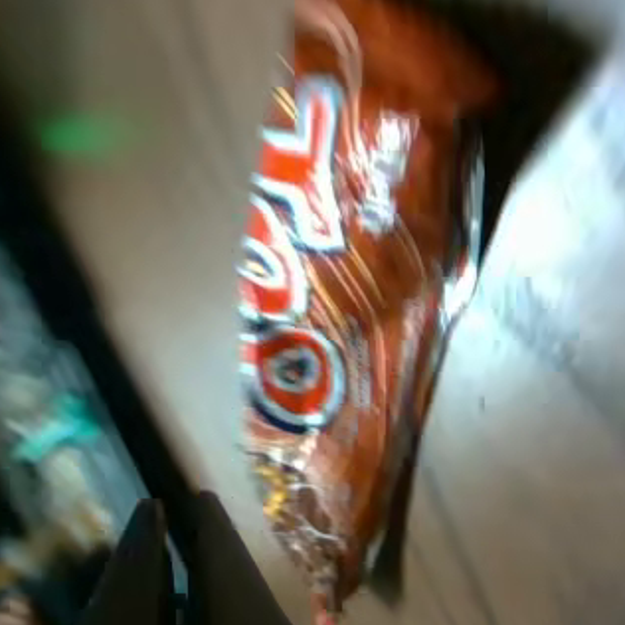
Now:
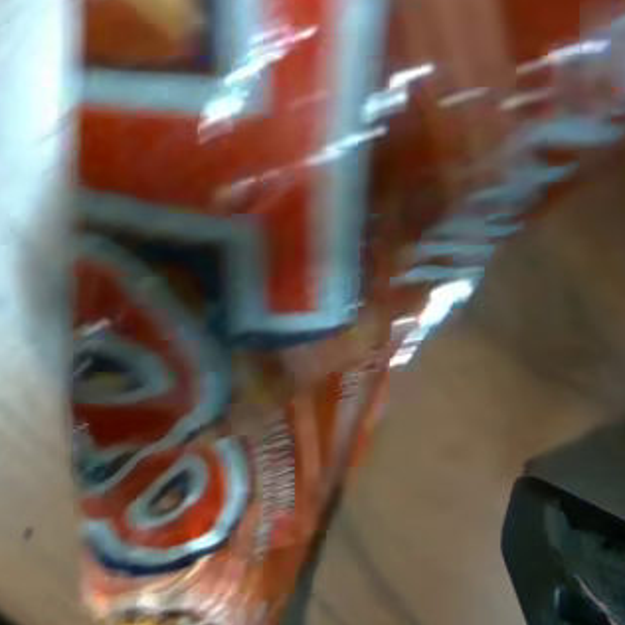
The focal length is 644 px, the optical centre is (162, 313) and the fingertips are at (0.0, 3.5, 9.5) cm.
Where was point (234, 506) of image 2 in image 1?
[334, 400]
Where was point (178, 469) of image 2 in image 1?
[300, 354]
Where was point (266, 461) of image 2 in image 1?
[356, 374]
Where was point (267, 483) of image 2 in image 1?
[357, 392]
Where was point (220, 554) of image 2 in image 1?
[324, 434]
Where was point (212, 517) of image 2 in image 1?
[320, 402]
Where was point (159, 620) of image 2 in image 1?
[280, 470]
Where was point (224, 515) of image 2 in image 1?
[328, 404]
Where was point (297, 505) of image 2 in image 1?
[376, 420]
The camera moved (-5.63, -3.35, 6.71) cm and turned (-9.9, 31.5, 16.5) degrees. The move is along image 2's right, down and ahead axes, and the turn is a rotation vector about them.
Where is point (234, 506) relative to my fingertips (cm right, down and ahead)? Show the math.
Match in image 1: (334, 400)
Lens distortion: small
Without the rotation = (334, 400) rotated by (9.9, -31.5, -16.5) degrees = (-24, 287)
Disparity in x = -24 - 234 = -258 px
Pixels from centre = -24 - 162 = -186 px
Depth = (focal length * move right - pixels from centre * move ahead) / disparity = (644 * (-5.63) - (-186) * 6.71) / (-258) = (-3625.72 - (-1248.06)) / (-258) = -2377.66 / (-258) = 9.2 cm
Right of the camera = (x - centre x) * depth / focal length = (234 - 162) * 9.2 / 644 = 1.0 cm
Down from the camera = (y - centre y) * depth / focal length = (506 - 313) * 9.2 / 644 = 2.8 cm
Offset = (right, down, depth) - fingertips = (1.0, 2.8, 9.2) - (0.0, 3.5, 9.5) = (1.0, -0.7, -0.3) cm
Between the fingers? yes
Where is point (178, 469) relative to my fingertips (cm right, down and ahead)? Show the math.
Match in image 1: (300, 354)
Lens distortion: small
Without the rotation = (300, 354) rotated by (9.9, -31.5, -16.5) degrees = (-72, 251)
Disparity in x = -72 - 178 = -250 px
Pixels from centre = -72 - 162 = -234 px
Depth = (focal length * move right - pixels from centre * move ahead) / disparity = (644 * (-5.63) - (-234) * 6.71) / (-250) = (-3625.72 - (-1570.14)) / (-250) = -2055.58 / (-250) = 8.2 cm
Right of the camera = (x - centre x) * depth / focal length = (178 - 162) * 8.2 / 644 = 0.2 cm
Down from the camera = (y - centre y) * depth / focal length = (469 - 313) * 8.2 / 644 = 2.0 cm
Offset = (right, down, depth) - fingertips = (0.2, 2.0, 8.2) - (0.0, 3.5, 9.5) = (0.2, -1.5, -1.3) cm
Between the fingers? no
